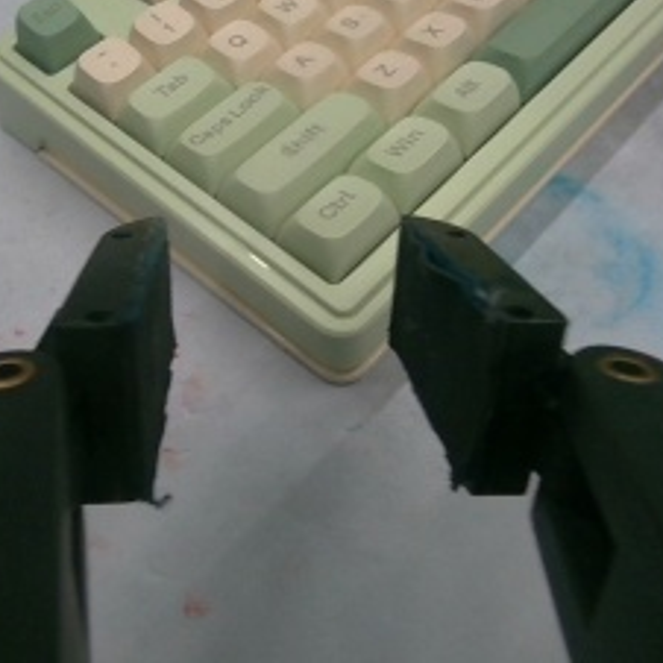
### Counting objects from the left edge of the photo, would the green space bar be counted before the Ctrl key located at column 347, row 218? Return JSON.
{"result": "no"}

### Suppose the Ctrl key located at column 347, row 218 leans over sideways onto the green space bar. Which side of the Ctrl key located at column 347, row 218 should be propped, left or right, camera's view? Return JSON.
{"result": "right"}

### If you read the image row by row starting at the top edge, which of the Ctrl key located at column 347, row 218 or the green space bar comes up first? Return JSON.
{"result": "the green space bar"}

